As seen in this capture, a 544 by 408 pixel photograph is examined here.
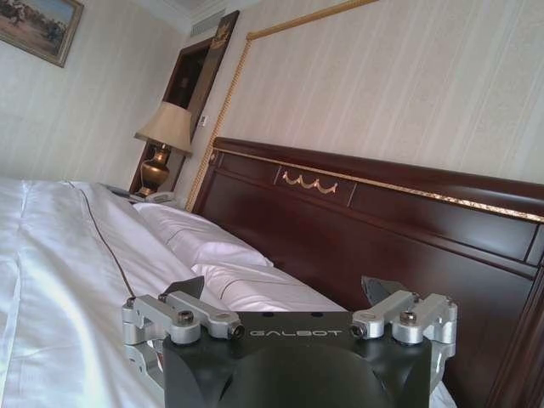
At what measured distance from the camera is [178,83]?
3.55 metres

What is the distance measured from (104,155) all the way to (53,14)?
1299 millimetres

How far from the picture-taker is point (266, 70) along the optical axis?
2.10 meters

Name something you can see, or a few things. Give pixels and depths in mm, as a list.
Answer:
- headboard (357, 221): 1221 mm

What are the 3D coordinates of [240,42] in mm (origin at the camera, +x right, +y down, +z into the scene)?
(-209, -1243, 2512)

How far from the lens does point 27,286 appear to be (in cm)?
53.8

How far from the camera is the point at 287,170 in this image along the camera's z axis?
158.6 cm

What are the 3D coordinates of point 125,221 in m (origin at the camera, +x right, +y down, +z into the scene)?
(-0.447, 0.047, 1.043)

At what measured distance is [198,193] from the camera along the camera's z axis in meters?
2.20

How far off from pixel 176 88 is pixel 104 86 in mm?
704

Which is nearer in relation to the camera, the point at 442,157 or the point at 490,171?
the point at 490,171

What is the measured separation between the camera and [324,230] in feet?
4.37

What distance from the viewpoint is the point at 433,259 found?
3.213 feet

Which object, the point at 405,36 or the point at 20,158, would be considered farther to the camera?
the point at 20,158

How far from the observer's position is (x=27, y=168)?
309.7 centimetres

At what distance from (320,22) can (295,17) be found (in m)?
0.28

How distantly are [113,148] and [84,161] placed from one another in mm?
308

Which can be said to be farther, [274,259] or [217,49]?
[217,49]
